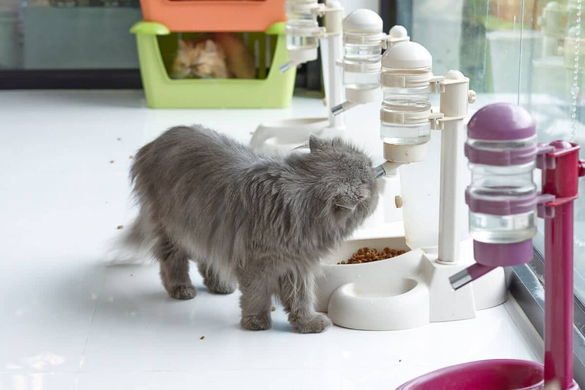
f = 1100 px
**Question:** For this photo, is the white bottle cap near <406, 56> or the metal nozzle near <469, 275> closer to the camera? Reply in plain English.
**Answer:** The closer one is the metal nozzle.

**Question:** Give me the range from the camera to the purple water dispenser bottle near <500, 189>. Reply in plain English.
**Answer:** Close to 1.22 meters.

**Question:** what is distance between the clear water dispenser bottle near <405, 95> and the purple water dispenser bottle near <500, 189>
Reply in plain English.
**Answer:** 0.47 meters or so.

